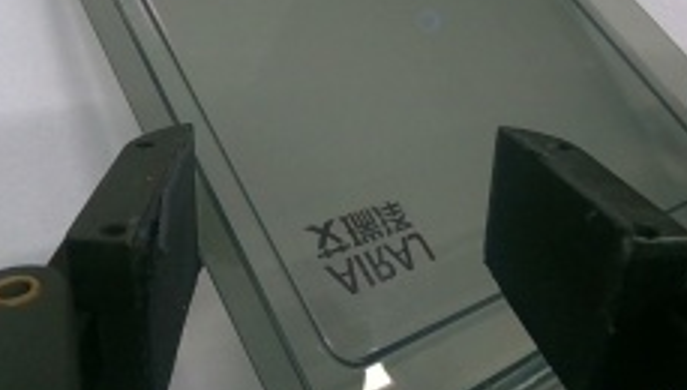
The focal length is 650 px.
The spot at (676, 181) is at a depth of 9.0 in.
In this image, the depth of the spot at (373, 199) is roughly 6.0 in.
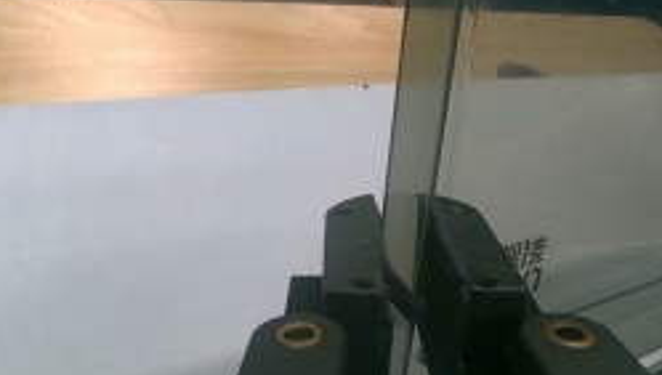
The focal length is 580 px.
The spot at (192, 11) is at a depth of 12.2 in.
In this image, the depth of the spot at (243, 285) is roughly 6.8 in.
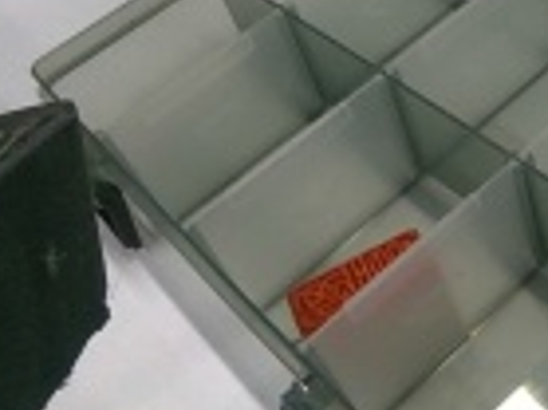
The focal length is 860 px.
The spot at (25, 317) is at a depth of 3.0 in.
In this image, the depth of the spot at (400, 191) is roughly 9.6 in.
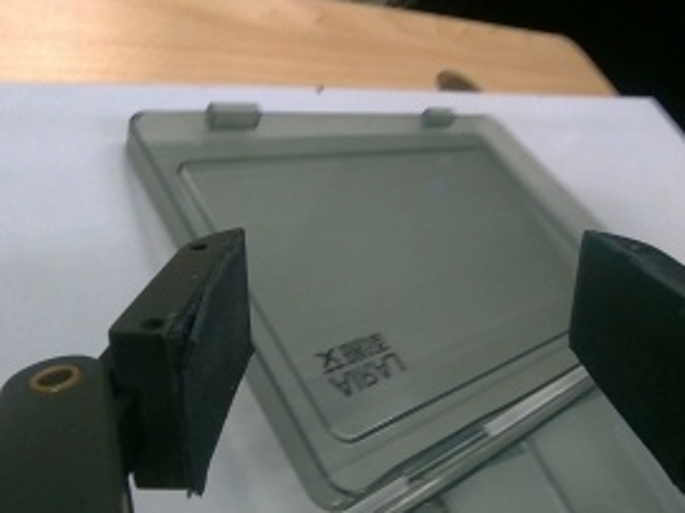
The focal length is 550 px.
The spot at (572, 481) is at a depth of 7.2 in.
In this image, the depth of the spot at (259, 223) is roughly 7.6 in.
